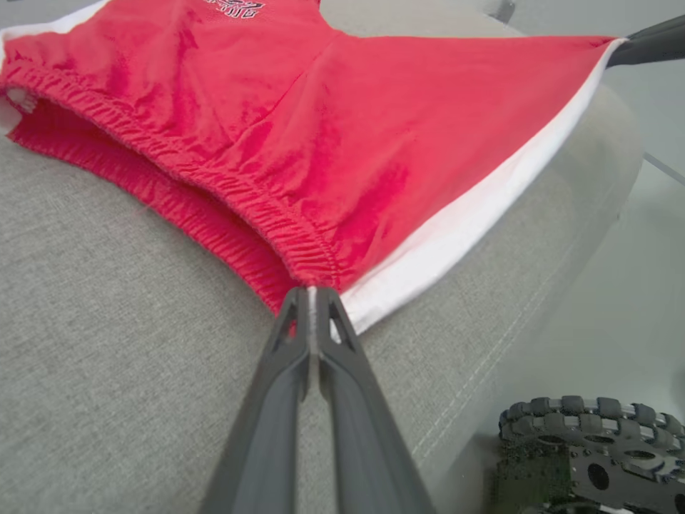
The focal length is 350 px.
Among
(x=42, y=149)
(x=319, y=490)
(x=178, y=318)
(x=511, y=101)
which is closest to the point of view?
(x=319, y=490)

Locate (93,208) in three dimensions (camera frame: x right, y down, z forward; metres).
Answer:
(-0.114, -0.022, 0.154)

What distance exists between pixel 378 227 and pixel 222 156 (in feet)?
0.271

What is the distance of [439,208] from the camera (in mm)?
177

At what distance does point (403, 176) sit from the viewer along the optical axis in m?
0.189

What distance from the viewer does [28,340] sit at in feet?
0.381

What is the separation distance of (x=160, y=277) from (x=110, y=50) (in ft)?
0.434

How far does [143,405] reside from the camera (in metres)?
0.118

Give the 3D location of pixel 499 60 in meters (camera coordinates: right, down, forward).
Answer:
(0.113, -0.142, 0.263)

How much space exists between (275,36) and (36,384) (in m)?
0.255

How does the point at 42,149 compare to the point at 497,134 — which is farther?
the point at 497,134

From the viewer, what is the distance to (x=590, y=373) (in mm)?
471

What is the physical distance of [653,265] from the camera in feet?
1.946

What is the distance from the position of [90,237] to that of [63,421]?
0.076m

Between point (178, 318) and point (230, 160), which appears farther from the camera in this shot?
point (230, 160)

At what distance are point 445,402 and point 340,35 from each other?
0.876 feet

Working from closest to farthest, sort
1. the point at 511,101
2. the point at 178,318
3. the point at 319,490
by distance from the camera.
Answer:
the point at 319,490 → the point at 178,318 → the point at 511,101

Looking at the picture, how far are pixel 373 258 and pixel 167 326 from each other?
90 mm

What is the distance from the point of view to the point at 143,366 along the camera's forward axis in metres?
0.125

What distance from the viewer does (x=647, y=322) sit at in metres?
0.526

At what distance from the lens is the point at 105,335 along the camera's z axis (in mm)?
126

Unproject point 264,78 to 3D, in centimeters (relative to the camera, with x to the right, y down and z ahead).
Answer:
(-4.8, -11.0, 21.8)

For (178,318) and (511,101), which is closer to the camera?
(178,318)
